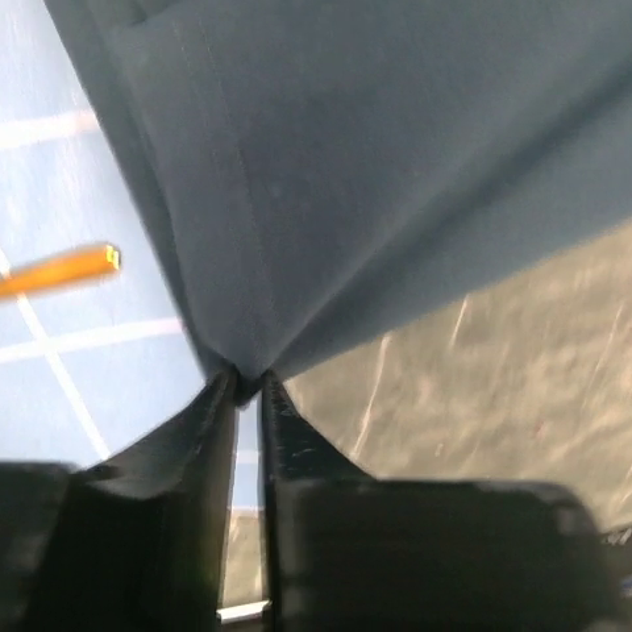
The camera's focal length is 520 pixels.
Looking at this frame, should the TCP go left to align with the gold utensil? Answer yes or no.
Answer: yes
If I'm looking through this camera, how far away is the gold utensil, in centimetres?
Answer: About 18.9 centimeters.
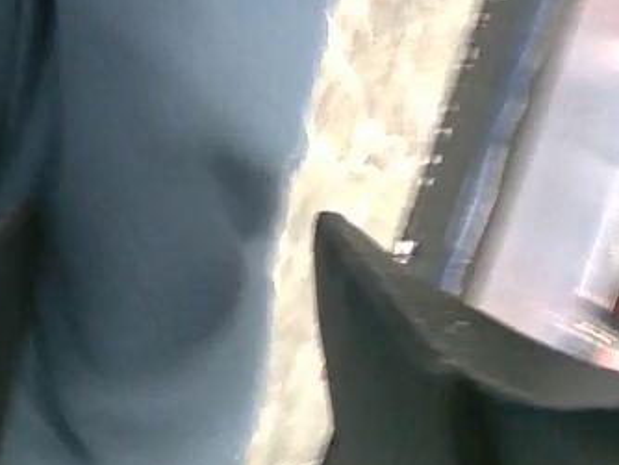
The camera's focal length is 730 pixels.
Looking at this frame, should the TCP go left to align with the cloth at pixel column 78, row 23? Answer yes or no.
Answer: yes
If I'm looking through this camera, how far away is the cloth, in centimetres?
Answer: About 13.6 centimeters.
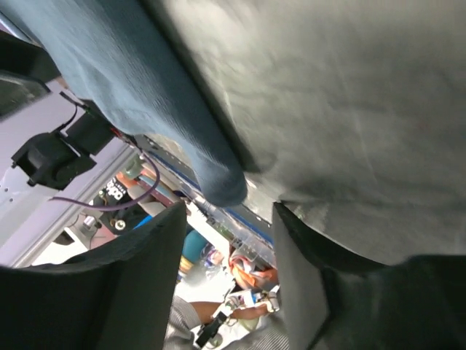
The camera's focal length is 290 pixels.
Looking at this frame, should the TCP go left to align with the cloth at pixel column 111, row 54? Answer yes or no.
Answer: yes
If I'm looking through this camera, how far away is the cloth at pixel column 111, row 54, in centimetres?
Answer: About 8.8 centimeters.
